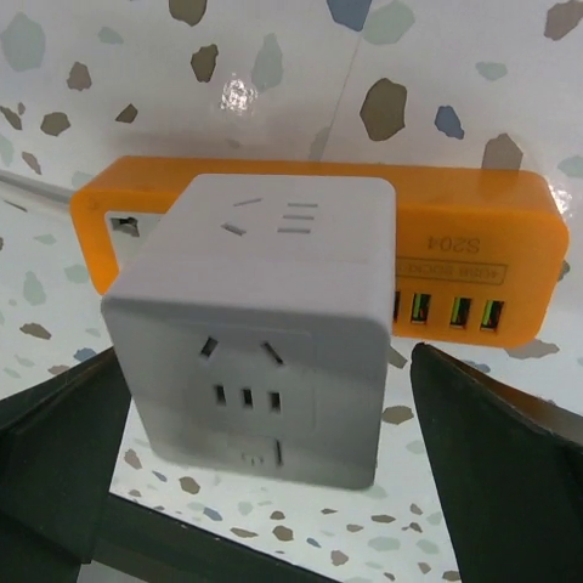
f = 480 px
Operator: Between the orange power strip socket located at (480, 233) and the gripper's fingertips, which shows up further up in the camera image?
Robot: the orange power strip socket located at (480, 233)
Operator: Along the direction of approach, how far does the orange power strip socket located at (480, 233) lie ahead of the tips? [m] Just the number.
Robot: 0.017
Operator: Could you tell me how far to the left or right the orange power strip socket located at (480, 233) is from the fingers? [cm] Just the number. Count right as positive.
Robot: 5.9
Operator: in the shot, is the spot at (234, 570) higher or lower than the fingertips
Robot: lower
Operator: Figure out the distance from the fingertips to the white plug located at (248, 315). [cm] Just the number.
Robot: 6.3
